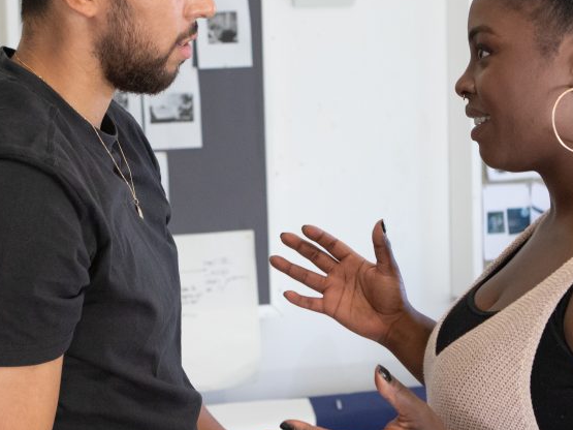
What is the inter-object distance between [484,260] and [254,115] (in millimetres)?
1154

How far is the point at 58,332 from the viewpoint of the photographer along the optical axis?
1109 millimetres

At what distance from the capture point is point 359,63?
3.96 m

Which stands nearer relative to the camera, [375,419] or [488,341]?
[488,341]

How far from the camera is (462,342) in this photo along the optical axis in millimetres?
1355

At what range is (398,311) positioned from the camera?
5.49 ft

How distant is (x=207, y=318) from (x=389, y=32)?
1.35 meters

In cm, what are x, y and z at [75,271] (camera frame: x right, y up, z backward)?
(-23, -6, -112)

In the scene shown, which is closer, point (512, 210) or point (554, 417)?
point (554, 417)

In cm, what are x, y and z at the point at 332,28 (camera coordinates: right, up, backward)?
(18, 73, -391)

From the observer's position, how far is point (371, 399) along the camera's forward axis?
3.78 meters

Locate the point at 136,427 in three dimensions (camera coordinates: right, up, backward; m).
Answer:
(-0.19, -0.27, -1.31)

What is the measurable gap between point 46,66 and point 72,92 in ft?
0.16

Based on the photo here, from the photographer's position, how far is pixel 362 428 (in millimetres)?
3647

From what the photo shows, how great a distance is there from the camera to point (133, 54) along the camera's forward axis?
4.45 ft

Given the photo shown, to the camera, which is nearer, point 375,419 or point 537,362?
point 537,362

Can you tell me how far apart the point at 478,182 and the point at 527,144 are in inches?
106

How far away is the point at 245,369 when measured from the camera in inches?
146

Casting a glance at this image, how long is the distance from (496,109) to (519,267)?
0.77 ft

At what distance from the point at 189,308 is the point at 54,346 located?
8.35 feet

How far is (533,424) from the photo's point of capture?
1236mm
